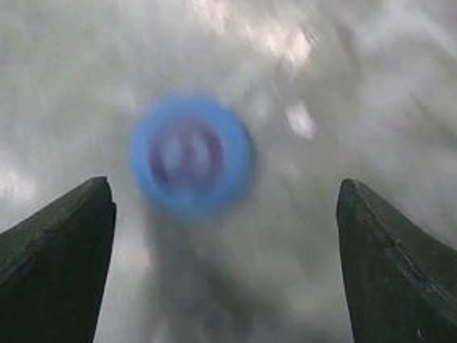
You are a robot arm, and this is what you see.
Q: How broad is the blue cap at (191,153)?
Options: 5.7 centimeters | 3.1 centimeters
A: 3.1 centimeters
